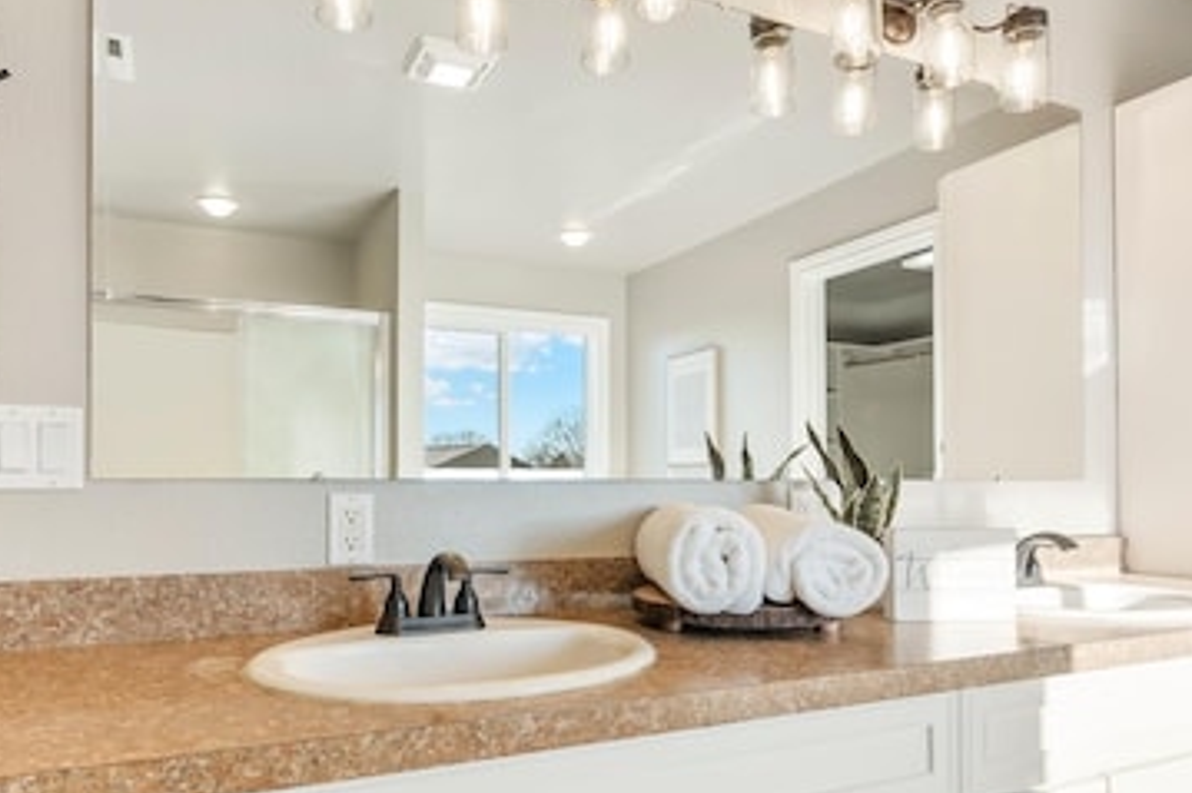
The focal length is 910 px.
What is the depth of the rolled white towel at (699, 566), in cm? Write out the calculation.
Edges: (634, 559), (767, 559)
True size ≈ 20.4 cm
Apparent size = 767 − 634 = 133 px
Depth = focal length × true size / apparent size = 910 × 20.4 / 133 = 139.6 cm
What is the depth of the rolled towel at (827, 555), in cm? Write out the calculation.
Edges: (749, 518), (889, 559)
True size ≈ 22.9 cm
Apparent size = √((889 − 749)² + (559 − 518)²) = 146 px
Depth = focal length × true size / apparent size = 910 × 22.9 / 146 = 142.7 cm
